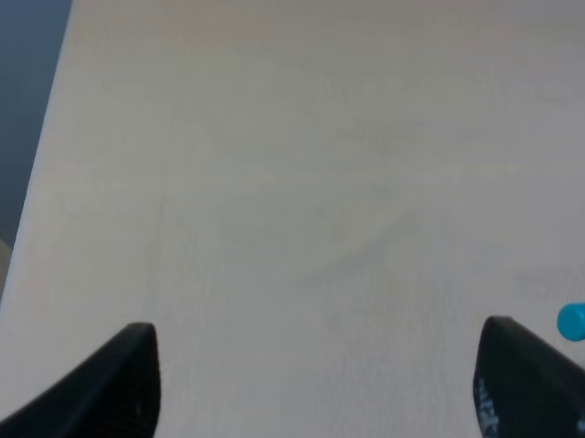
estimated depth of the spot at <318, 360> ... 345 mm.
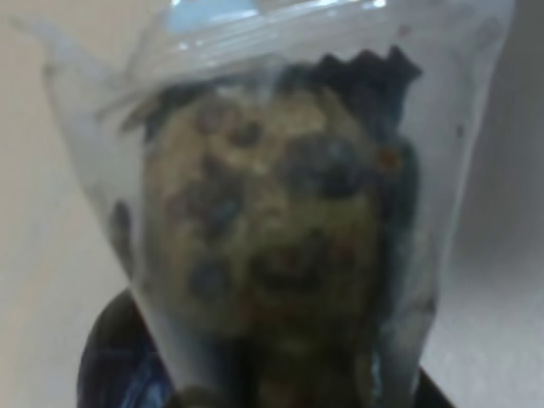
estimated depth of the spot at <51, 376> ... 233 mm.
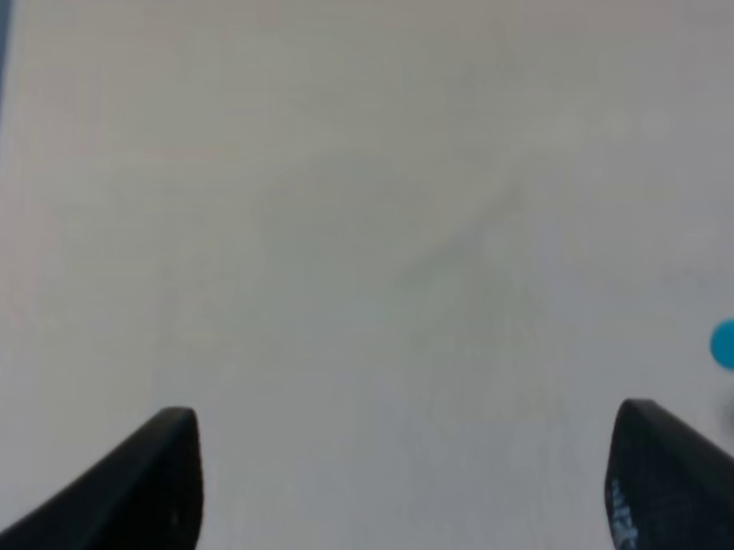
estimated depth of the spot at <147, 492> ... 92 mm.
